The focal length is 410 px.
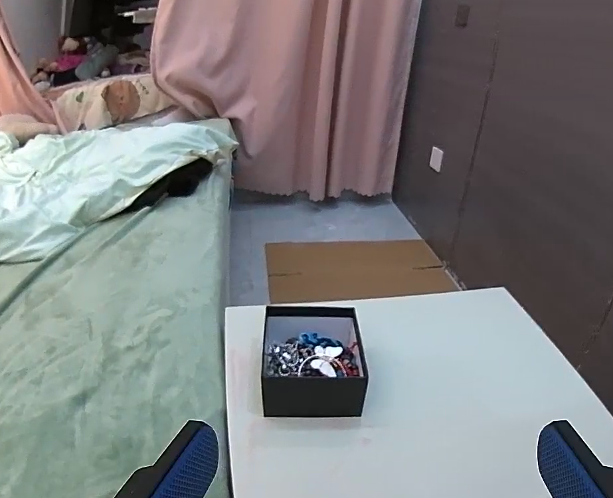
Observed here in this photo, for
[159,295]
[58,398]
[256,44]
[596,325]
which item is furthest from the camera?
[256,44]

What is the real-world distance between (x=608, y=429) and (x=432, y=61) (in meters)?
1.608

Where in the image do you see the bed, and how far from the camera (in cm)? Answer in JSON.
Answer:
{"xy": [40, 325], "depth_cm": 50.0}

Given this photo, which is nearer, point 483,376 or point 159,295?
point 483,376

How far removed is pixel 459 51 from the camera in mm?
1355

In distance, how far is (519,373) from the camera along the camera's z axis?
0.441 meters

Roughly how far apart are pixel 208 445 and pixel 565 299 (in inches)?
39.87

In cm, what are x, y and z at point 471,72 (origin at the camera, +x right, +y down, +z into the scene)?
(55.6, -65.1, 128.4)

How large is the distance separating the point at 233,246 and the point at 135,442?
4.250 feet

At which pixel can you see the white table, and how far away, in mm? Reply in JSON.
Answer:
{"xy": [439, 484], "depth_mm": 316}

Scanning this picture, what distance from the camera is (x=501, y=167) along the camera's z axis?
1.147 m

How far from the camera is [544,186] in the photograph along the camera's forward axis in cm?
94.8

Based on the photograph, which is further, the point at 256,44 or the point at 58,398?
the point at 256,44

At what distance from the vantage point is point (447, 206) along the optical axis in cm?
150.1

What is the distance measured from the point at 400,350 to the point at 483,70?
113.8cm

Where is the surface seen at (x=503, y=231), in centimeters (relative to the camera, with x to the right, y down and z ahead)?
(59.4, -6.6, 114.4)

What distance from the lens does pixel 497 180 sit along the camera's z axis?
3.837 feet

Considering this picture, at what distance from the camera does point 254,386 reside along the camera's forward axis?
428 mm

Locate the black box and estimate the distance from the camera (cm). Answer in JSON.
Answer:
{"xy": [314, 361], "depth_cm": 42.2}

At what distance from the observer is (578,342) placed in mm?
807
